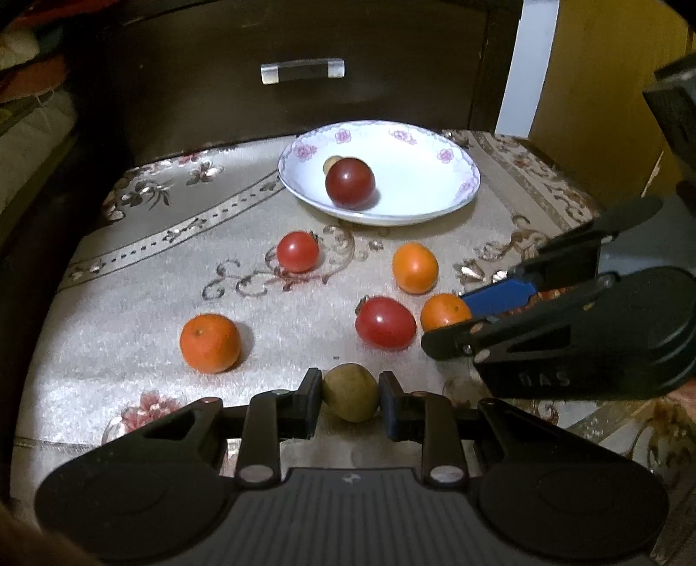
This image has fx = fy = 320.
What gripper opening do I need for the dark red tomato at pixel (385, 323), in meters? Return JSON.
Answer: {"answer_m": 0.033}
Estimate the true distance between the metal handle at pixel (274, 73) and the dark red tomato at pixel (385, 323). (Unit: meters) Return JSON.
Answer: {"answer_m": 0.282}
In this picture, how far from the camera is the metal handle at pixel (274, 73), in meters? Return JSON.
Answer: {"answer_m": 0.267}
Is the red fruit at pixel (349, 177) nearer to the camera than the dark red tomato at pixel (385, 323), or the other way round? Return JSON.
Answer: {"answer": "dark red tomato"}
